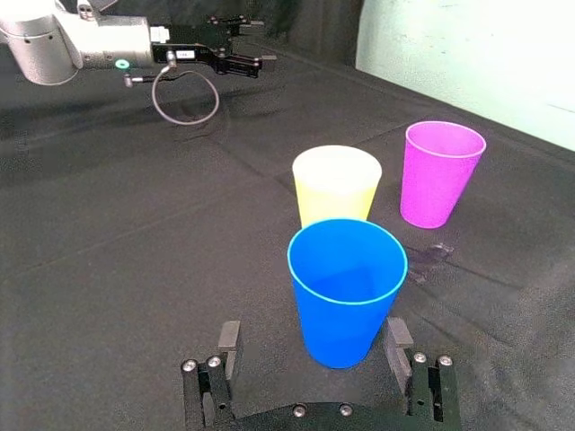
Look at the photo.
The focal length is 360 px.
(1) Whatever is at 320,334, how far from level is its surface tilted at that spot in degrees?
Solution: 83 deg.
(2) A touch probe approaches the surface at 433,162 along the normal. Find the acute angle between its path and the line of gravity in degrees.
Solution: 85 deg.
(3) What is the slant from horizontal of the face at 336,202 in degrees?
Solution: 80 deg.
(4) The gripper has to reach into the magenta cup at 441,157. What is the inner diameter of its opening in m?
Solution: 0.060 m.
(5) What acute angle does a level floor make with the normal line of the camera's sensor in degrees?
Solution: 39 deg.
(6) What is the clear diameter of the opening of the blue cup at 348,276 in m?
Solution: 0.059 m.
